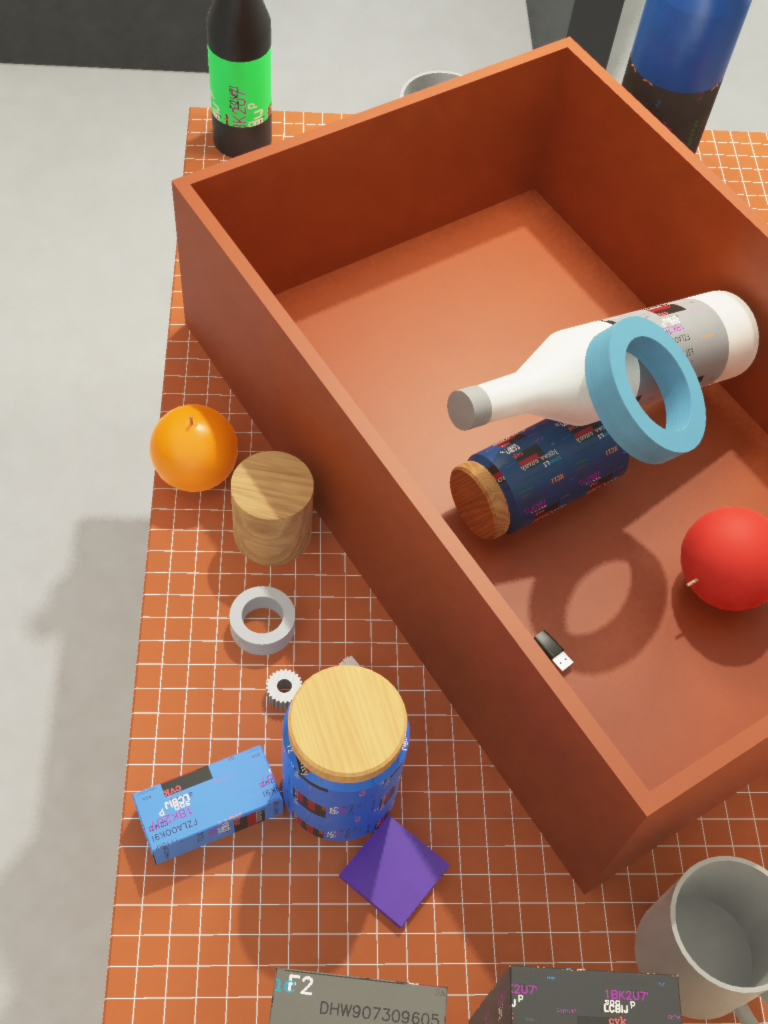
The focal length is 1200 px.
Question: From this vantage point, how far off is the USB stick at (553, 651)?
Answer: The USB stick at (553, 651) sits 36.5 in from the camera.

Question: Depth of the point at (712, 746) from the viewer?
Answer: Relative to the camera, the point at (712, 746) sits at a depth of 35.7 in.

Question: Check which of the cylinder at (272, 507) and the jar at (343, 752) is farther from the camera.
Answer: Seen from the camera, of the cylinder at (272, 507) and the jar at (343, 752) the further one is the cylinder.

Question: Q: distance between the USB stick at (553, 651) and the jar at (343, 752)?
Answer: As the crow flies, the USB stick at (553, 651) to the jar at (343, 752) is 9.4 in.

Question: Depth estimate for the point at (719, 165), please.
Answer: The camera is separated from the point at (719, 165) by 49.7 in.

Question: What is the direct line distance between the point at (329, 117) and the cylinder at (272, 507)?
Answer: The distance from the point at (329, 117) to the cylinder at (272, 507) is 21.2 in.

